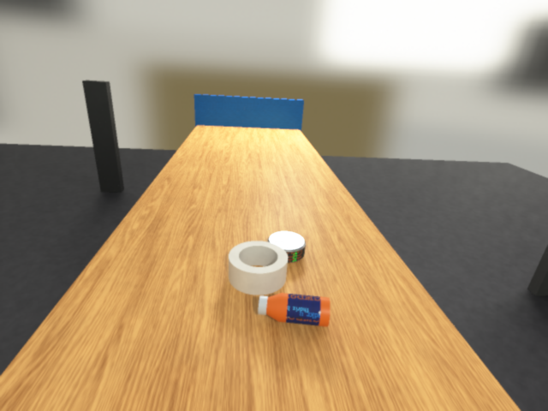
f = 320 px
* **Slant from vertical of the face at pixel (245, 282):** 0°
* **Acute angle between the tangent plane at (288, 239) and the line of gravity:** 90°
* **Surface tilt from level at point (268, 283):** 90°
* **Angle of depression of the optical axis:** 24°
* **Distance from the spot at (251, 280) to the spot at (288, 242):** 6.0 in
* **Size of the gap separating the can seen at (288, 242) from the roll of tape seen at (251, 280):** 0.3 in
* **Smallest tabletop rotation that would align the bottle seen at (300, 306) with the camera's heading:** 87°
